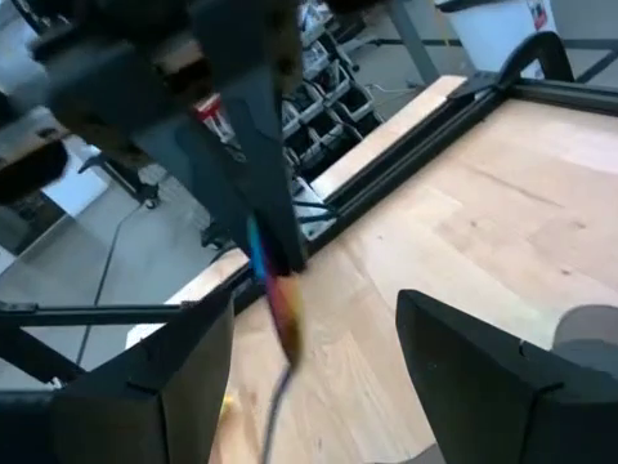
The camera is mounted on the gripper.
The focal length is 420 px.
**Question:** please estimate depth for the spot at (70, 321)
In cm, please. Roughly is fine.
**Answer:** Roughly 53 centimeters

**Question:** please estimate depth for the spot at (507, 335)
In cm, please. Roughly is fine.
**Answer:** Roughly 8 centimeters

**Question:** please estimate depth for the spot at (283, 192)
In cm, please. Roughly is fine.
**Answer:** Roughly 12 centimeters

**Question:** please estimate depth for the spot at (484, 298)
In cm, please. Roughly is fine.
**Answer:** Roughly 39 centimeters

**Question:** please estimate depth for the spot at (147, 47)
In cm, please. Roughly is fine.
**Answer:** Roughly 12 centimeters

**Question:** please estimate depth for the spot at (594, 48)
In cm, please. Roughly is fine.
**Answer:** Roughly 204 centimeters

